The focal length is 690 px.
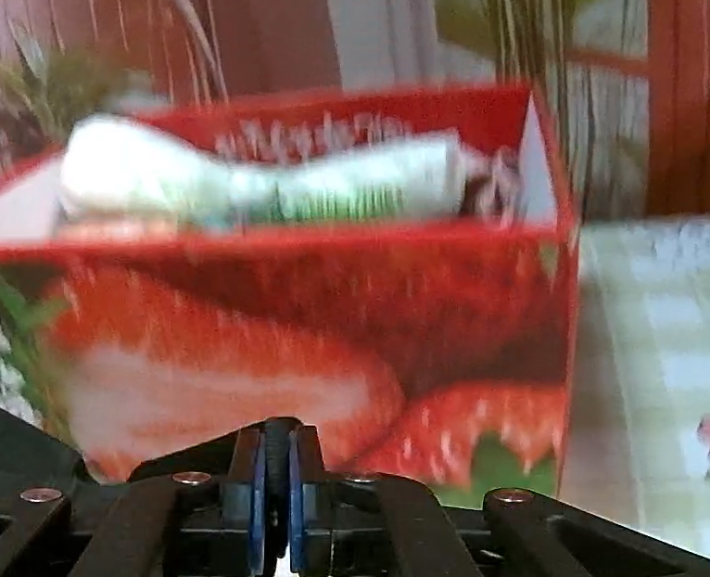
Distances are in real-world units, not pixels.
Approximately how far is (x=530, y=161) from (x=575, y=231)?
140 mm

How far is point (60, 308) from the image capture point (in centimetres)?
25.7

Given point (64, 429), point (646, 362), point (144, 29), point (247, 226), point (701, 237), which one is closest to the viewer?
point (64, 429)

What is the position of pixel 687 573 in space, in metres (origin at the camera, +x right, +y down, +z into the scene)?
(0.039, 0.032, 0.068)

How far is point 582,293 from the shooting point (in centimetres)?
42.0

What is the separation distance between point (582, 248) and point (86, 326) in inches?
13.69

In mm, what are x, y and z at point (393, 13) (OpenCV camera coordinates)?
(37, -238, 570)

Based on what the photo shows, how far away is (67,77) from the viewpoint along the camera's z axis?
647 mm

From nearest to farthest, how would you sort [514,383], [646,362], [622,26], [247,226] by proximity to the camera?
[514,383]
[646,362]
[247,226]
[622,26]

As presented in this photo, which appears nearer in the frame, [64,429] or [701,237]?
[64,429]

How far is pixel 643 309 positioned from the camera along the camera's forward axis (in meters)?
0.392

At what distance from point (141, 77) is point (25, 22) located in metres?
0.157

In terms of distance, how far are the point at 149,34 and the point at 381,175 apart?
0.390 metres

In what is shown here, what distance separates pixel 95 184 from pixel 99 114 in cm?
34.5

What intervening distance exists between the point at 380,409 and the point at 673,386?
17.2 centimetres

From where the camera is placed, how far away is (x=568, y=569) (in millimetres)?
71

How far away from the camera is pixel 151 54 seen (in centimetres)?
61.6

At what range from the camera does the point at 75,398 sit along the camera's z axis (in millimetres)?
279

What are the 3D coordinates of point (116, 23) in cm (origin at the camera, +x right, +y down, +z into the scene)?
(-22.7, -25.8, 60.7)

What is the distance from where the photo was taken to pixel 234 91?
2.048 feet

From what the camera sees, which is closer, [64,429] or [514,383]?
[514,383]

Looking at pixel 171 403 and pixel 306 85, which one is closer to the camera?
pixel 171 403

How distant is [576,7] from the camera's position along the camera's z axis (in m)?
0.531
